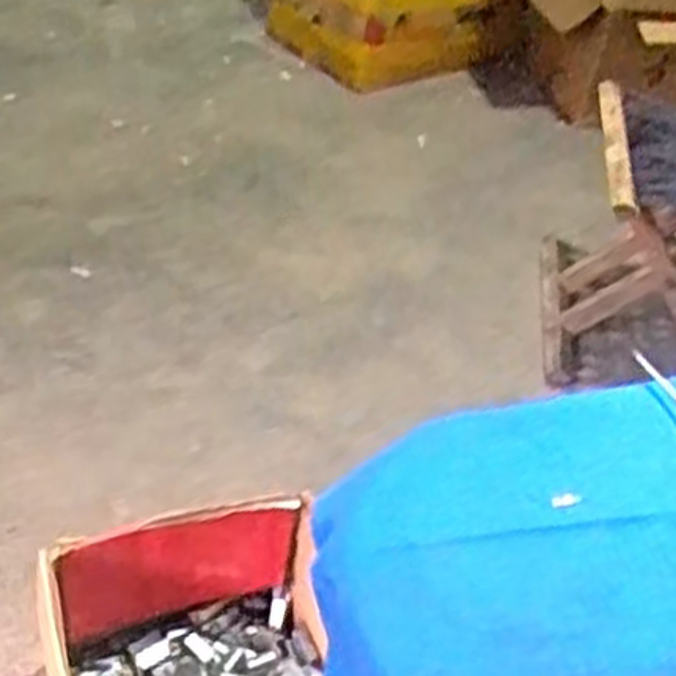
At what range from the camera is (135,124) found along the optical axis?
1.896m

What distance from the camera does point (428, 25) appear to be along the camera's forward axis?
6.828ft

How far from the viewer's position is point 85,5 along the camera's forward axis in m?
2.207

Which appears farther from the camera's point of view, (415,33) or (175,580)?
(415,33)

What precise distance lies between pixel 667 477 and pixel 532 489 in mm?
72

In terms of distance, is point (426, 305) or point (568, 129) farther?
point (568, 129)

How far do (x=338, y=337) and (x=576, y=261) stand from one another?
1.406ft

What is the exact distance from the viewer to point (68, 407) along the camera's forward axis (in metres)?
1.391

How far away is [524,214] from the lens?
186.6cm

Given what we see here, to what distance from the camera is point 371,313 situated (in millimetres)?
1563

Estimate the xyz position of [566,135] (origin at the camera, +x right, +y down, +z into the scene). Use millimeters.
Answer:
(434, -383, 2082)

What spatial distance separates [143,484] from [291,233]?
57.8 centimetres

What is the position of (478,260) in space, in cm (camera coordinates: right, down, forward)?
(22.6, -12.5, 176.3)

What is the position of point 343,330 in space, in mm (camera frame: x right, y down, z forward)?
(8, -10, 1538)

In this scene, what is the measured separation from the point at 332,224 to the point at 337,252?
0.069 meters

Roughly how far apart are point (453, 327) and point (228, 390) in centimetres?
36.7

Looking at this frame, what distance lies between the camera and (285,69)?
2.137 meters

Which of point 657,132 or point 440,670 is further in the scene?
point 657,132

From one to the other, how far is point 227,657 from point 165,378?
451 millimetres

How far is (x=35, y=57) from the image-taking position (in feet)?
6.897

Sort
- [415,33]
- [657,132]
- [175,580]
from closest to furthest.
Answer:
[175,580], [657,132], [415,33]

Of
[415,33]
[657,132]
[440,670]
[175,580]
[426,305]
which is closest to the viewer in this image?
[440,670]

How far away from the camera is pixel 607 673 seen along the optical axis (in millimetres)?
433
